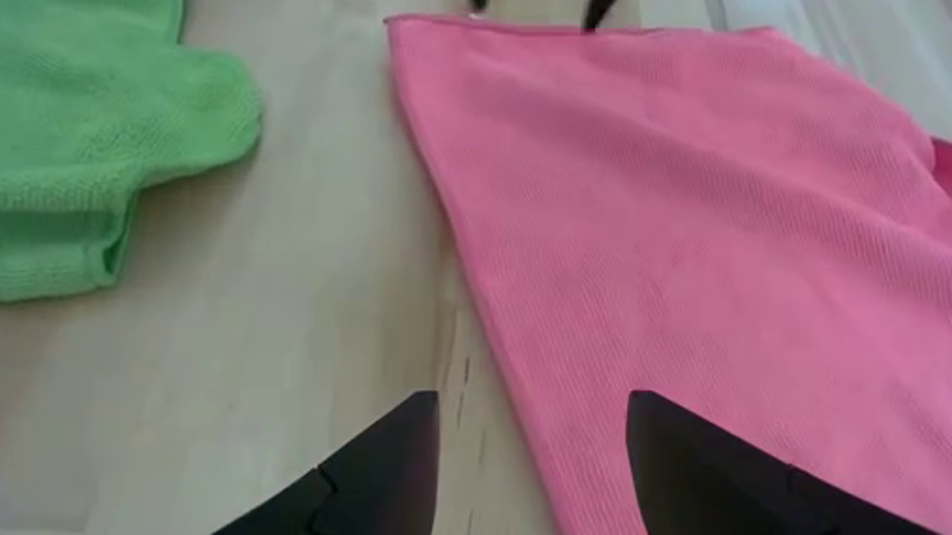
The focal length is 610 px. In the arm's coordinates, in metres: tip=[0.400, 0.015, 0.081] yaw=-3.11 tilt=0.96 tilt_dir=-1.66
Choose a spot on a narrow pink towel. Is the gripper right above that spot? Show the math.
Narrow pink towel: pixel (746, 252)
Going straight down, the gripper lands at: (474, 533)
Gap right in the picture ≈ 0.117 m
Gap up in the picture ≈ 0.121 m
Picture right, in the arm's axes = (cos(yaw), sin(yaw)) = (cos(-3.11), sin(-3.11)) = (-1.000, -0.032)
Picture up, in the arm's axes = (-sin(yaw), cos(yaw)) = (0.032, -1.000)
Move = gap right × picture right + gap up × picture up = 0.117 × (-1.000, -0.032) + 0.121 × (0.032, -1.000) = (-0.113, -0.125) m
Target = tip + move = (0.400, 0.015) + (-0.113, -0.125) = (0.287, -0.110) m
Distance to move = √((-0.113)² + (-0.125)²) = 0.169 m
Lined up (within 0.02 m)? 0.169 ≥ 0.02, so no
